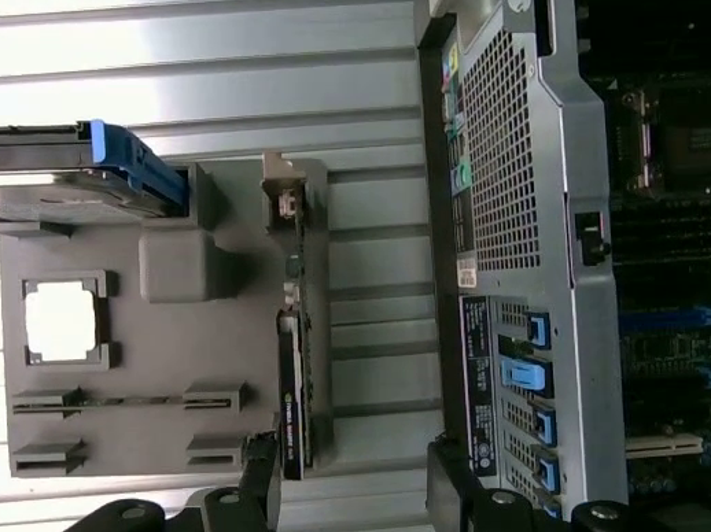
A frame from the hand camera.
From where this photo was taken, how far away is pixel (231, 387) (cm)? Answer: I'd say 34.5cm.
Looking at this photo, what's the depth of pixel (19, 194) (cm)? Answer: It's 22.6cm away.
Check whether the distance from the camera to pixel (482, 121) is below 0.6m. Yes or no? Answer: yes
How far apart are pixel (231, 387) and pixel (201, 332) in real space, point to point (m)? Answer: Best guess: 0.042m.
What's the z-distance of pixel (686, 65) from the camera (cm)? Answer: The camera is 36.6cm from pixel (686, 65).
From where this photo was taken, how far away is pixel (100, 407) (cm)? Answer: Somewhere near 31.9cm.
